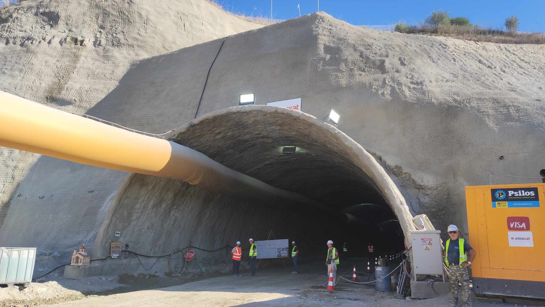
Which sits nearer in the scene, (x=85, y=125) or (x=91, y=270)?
(x=85, y=125)

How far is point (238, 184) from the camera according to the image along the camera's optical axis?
13.6 metres

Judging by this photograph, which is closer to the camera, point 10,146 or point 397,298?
point 10,146

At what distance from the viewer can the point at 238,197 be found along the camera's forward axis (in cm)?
1444

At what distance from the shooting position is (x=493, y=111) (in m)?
11.2

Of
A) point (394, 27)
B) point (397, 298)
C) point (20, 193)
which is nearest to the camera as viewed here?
point (397, 298)

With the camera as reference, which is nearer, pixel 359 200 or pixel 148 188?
pixel 148 188

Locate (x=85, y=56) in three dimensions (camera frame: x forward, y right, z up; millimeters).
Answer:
(20531, -9640, 5015)

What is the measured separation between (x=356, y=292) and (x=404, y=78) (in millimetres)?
6826

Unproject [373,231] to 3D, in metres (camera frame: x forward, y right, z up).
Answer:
(36.25, 9.19, -7.11)

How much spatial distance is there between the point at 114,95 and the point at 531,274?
17247 millimetres

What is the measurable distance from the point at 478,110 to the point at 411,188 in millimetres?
3066

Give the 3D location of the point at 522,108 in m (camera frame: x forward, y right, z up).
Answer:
(11.07, 6.94, 1.25)

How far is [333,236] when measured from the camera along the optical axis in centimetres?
2714

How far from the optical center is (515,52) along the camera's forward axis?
14297 millimetres

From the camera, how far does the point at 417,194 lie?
10.6m

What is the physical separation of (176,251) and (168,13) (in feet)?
50.9

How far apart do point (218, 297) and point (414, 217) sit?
513 cm

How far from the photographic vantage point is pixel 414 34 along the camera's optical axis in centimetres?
1703

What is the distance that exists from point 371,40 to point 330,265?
8.37 m

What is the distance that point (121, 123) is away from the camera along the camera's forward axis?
1742cm

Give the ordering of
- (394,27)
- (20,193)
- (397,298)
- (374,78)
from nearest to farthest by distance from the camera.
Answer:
(397,298)
(374,78)
(20,193)
(394,27)

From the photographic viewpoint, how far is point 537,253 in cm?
699
